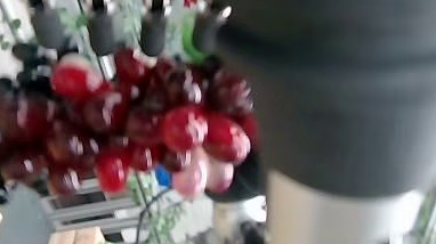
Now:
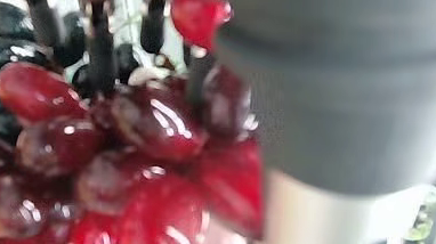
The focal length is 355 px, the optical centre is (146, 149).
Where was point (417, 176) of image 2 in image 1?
on the gripper
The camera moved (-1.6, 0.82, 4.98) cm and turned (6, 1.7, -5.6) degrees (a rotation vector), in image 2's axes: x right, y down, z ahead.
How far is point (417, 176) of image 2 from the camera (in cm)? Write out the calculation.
Match in image 1: it moves with the camera, so can't triangulate
Depth ~ 6.6 cm
